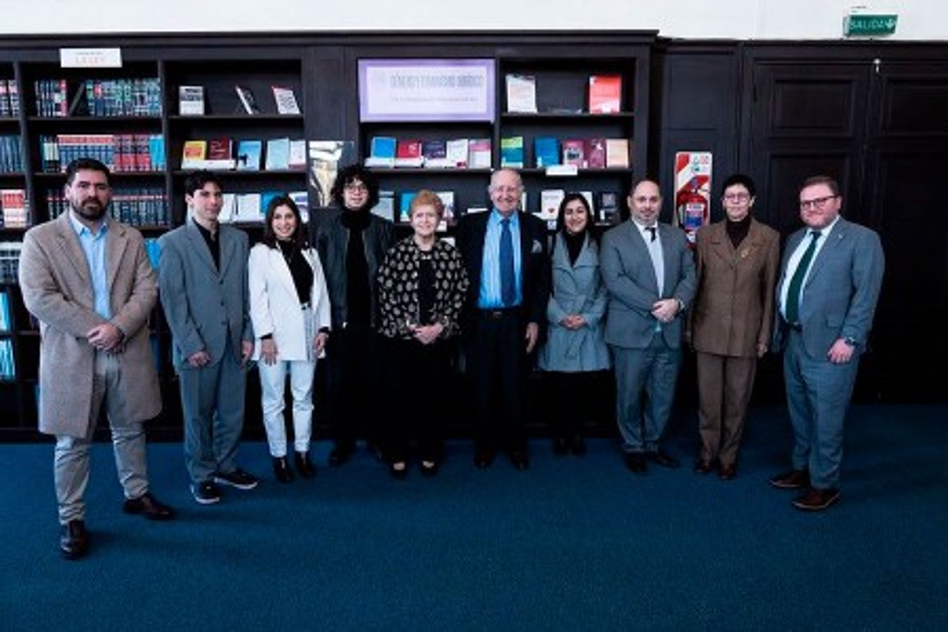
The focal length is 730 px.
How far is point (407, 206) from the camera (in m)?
4.89
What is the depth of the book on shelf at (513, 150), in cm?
483.2
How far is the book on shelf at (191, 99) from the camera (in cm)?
468.4
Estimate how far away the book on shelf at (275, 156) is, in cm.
477.7
